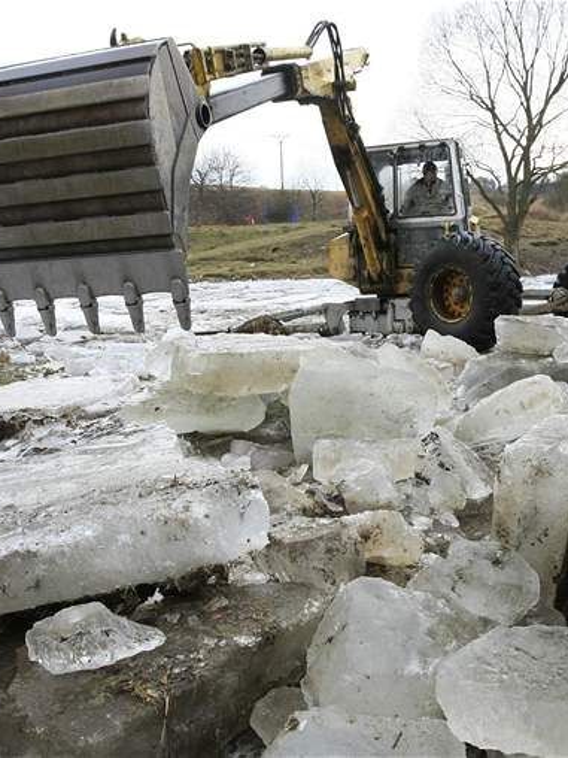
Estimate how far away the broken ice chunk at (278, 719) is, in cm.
88.9
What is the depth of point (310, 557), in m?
1.27
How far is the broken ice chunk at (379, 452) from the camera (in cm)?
173.8
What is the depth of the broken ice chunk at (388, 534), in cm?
134.0
